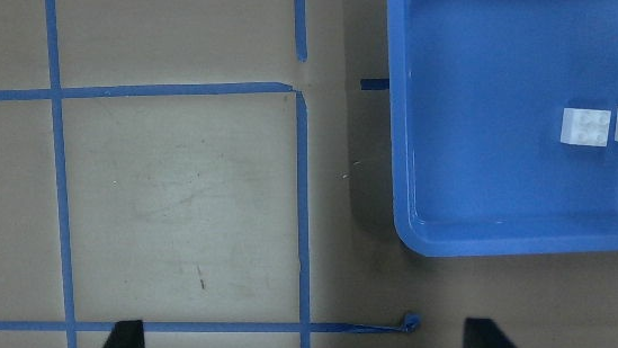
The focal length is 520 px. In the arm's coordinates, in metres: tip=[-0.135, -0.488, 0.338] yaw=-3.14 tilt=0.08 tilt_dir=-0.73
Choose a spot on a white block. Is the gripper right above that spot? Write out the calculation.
White block: at (584, 126)
Spot straight below the gripper: (302, 174)
Gap right in the picture ≈ 0.252 m
Gap up in the picture ≈ 0.043 m
Picture right, in the arm's axes = (cos(yaw), sin(yaw)) = (cos(-3.14), sin(-3.14)) = (-1.000, -0.002)
Picture up, in the arm's axes = (-sin(yaw), cos(yaw)) = (0.002, -1.000)
Move = gap right * picture right + gap up * picture up = 0.252 * (-1.000, -0.002) + 0.043 * (0.002, -1.000) = (-0.252, -0.044) m
New position = tip + move = (-0.135, -0.488) + (-0.252, -0.044) = (-0.387, -0.532) m
Length of the move = sqrt((-0.252)^2 + (-0.044)^2) = 0.256 m
Lined up (within 0.02 m)? 0.256 >= 0.02, so no
